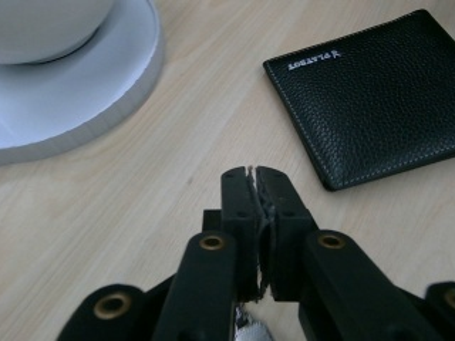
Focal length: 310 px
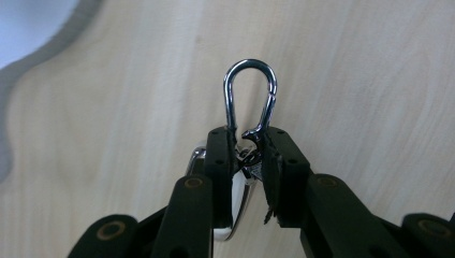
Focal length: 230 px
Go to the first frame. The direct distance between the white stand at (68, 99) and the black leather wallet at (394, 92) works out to 189 millimetres.
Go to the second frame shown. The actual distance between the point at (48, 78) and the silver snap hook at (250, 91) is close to 129 millimetres.
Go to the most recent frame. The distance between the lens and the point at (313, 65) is 137 millimetres.
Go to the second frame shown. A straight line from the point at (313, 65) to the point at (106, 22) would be 125 millimetres long.
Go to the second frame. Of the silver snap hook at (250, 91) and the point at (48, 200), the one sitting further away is the point at (48, 200).
